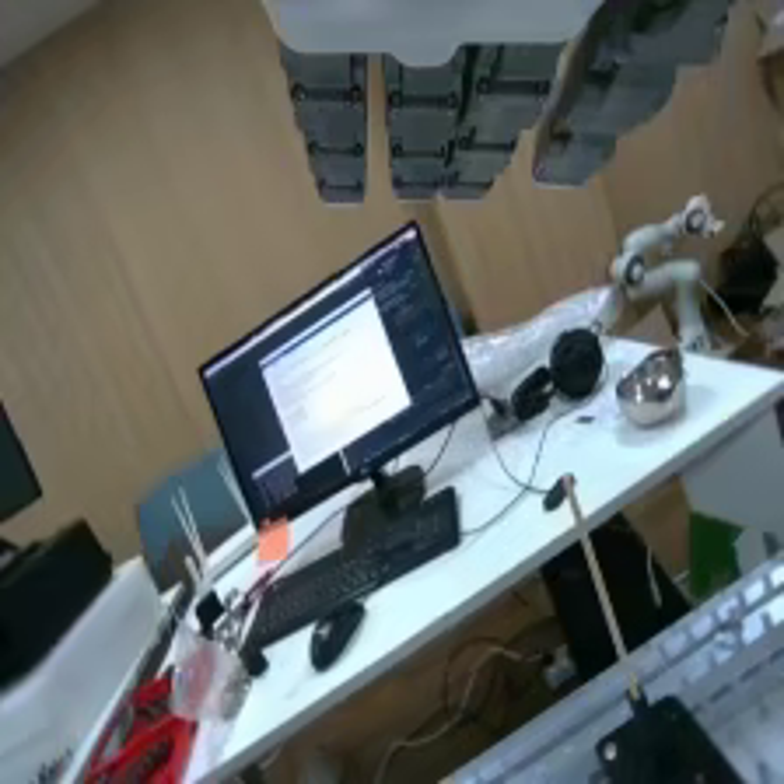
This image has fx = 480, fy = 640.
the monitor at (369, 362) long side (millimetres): 543
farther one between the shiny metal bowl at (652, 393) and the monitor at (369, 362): monitor
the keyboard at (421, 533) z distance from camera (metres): 0.882
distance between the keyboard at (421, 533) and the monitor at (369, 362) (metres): 0.308
